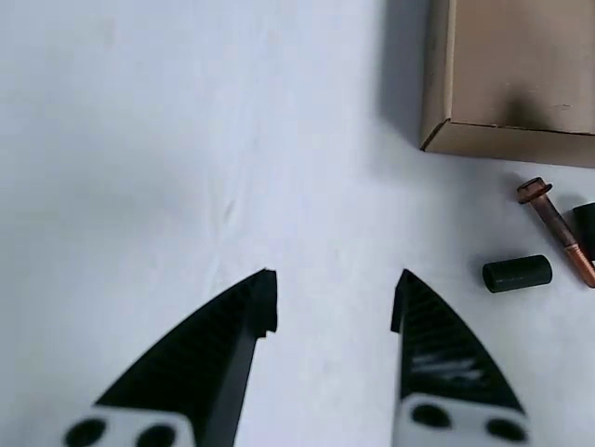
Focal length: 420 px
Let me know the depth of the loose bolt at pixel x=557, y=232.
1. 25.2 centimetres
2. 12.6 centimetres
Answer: 1. 25.2 centimetres
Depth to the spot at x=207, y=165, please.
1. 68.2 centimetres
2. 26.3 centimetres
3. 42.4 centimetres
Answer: 2. 26.3 centimetres
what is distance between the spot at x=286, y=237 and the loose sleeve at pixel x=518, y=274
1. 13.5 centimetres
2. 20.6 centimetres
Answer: 1. 13.5 centimetres
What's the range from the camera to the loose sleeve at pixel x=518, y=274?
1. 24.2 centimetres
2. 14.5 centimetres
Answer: 1. 24.2 centimetres
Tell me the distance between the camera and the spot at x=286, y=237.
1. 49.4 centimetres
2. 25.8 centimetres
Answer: 2. 25.8 centimetres
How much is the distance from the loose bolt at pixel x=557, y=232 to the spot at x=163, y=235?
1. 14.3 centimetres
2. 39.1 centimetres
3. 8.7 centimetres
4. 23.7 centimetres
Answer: 4. 23.7 centimetres
